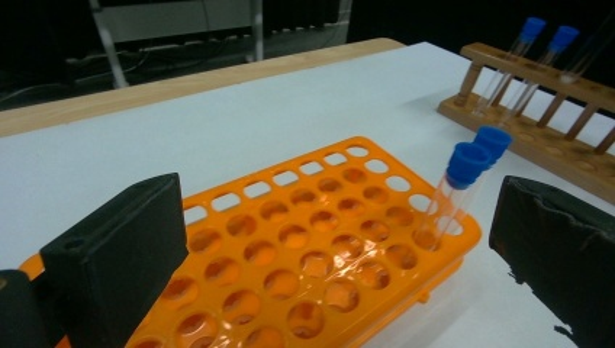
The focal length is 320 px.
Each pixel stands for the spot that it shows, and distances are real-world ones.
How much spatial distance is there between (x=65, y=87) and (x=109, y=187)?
5.676ft

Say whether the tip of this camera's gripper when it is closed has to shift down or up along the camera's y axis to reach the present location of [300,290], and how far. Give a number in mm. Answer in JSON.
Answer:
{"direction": "down", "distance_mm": 52}

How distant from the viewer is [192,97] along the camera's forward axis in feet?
1.274

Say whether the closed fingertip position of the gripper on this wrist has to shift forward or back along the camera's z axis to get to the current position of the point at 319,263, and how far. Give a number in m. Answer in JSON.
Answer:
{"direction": "forward", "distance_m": 0.065}

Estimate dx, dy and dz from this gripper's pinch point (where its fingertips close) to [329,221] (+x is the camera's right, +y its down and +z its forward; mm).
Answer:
(5, 22, 88)

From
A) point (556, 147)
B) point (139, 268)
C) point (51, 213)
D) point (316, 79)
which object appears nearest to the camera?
point (139, 268)

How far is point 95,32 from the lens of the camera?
1.704 meters

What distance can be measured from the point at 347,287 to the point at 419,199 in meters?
0.103

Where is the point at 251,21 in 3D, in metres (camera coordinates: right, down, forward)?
(-0.305, -0.837, 1.707)

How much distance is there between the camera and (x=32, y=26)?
1226mm

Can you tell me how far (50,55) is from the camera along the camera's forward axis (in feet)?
4.275

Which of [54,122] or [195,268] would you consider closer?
[195,268]

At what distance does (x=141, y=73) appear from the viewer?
5.707 ft

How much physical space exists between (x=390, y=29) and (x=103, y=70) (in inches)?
60.85

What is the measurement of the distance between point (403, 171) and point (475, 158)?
8.8cm

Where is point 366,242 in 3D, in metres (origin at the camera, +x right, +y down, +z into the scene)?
(0.035, 0.040, 0.187)

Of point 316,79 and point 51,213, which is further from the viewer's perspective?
point 316,79

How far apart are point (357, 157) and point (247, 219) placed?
0.101 metres

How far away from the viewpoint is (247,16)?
171.7 centimetres

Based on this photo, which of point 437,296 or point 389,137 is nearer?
point 437,296

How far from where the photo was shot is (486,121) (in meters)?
0.376

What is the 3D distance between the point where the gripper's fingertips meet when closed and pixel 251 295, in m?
0.080

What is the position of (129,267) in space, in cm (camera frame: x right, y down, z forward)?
(-3.6, 1.9, 6.4)

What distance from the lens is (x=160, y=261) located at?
7.4 cm

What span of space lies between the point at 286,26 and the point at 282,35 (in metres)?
0.073

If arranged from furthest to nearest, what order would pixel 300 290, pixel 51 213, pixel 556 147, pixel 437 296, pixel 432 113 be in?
pixel 432 113
pixel 556 147
pixel 51 213
pixel 437 296
pixel 300 290

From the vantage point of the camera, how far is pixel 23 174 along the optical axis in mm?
272
